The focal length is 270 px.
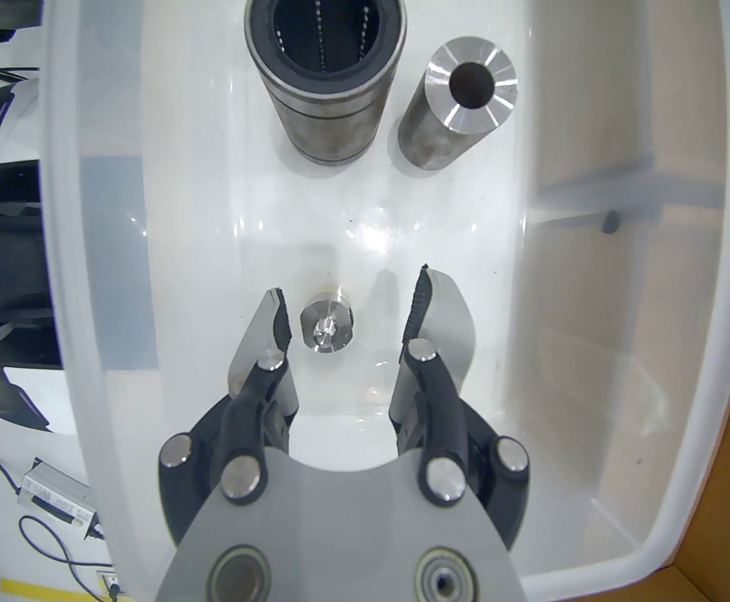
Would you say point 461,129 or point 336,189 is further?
point 336,189

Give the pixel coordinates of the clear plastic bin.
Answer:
(698, 399)

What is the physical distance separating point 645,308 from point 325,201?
15.1 cm

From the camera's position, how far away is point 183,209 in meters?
0.15

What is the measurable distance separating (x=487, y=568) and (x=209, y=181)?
0.605 ft

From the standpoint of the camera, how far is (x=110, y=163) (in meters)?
0.14

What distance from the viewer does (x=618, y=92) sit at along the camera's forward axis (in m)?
0.10

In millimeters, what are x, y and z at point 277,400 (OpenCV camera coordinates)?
(-24, 33, 82)

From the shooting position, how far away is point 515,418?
17.1 centimetres

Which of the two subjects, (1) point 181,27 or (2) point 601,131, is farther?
(1) point 181,27

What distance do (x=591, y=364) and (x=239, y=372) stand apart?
150mm

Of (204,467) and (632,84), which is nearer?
(204,467)

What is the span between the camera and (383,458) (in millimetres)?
180

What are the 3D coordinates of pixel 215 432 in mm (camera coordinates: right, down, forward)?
(-39, 40, 74)

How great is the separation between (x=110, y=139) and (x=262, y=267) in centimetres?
10.9

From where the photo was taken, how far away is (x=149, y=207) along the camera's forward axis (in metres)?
0.15

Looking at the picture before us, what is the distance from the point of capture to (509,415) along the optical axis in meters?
0.17

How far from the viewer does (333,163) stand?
0.14 metres
